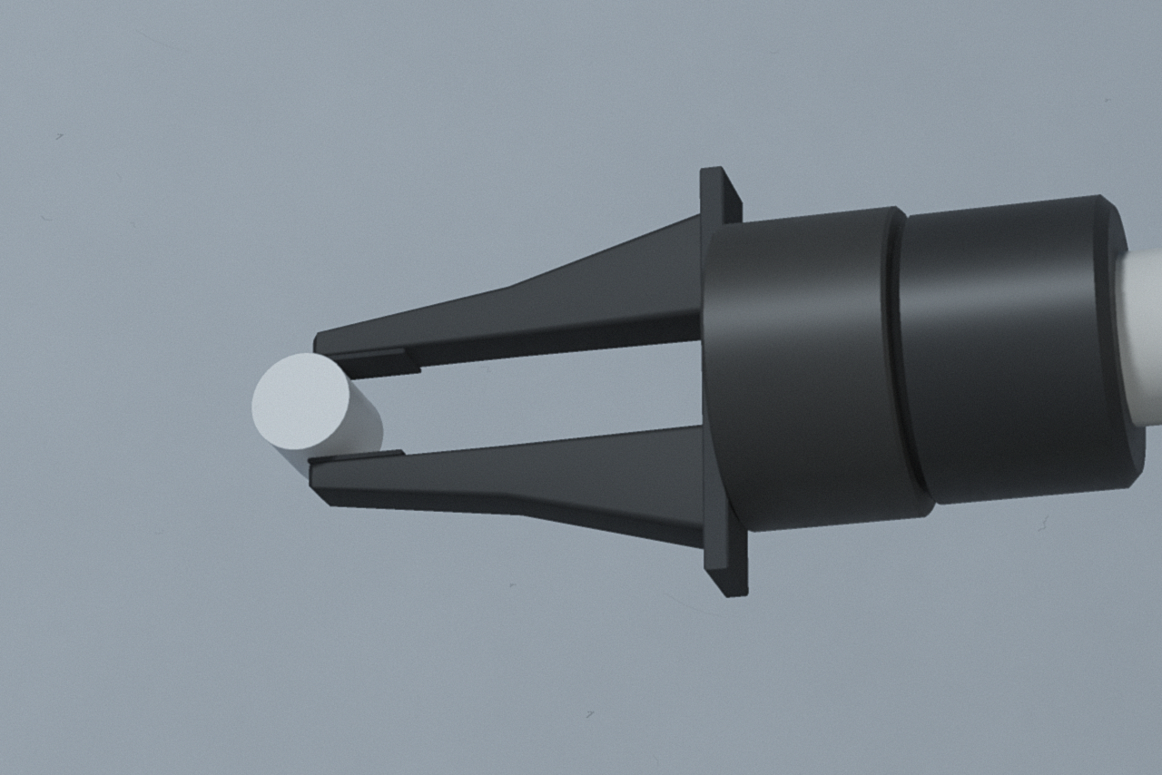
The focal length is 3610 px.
### Need the closer of the spot at pixel [1068, 478] and the spot at pixel [540, 430] to the camera.
spot at pixel [1068, 478]

### How far away does the spot at pixel [224, 630] sit from the point where this was shot, in centimeters? Just the number.
113.8

### From where this photo was taken, how far away is the cylinder @ [314, 411], in centimeters? Just the number.
87.6

### If I'm looking through this camera, how far away is the spot at pixel [34, 669], in centimeters? Just the number.
113.1

